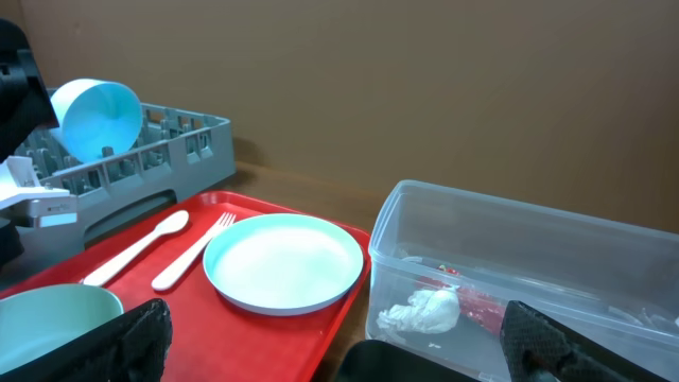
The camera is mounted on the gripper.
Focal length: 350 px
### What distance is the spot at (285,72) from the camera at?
Relative to the camera, the spot at (285,72) sits at a depth of 61.1 centimetres.

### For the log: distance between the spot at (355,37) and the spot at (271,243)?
As the crow flies, the spot at (355,37) to the spot at (271,243) is 34.7 centimetres.

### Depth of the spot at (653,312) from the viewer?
In camera coordinates, the spot at (653,312) has a depth of 38.4 centimetres.

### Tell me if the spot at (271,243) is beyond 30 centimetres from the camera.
Yes.

